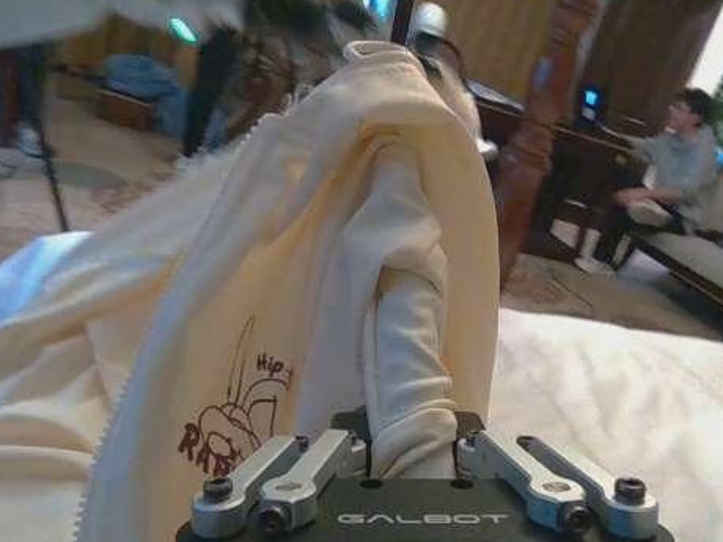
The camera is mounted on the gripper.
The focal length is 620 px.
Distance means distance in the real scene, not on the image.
A straight line from pixel x=16, y=272 to pixel x=93, y=151 would be 2.72 m long.
The z-distance from the camera to pixel x=16, y=272 is 0.75 m.
Straight-line distance, pixel x=572, y=183 to pixel x=698, y=35: 2.01 m.
Pixel x=214, y=135 and pixel x=167, y=126 sit about 0.55 m from each other.
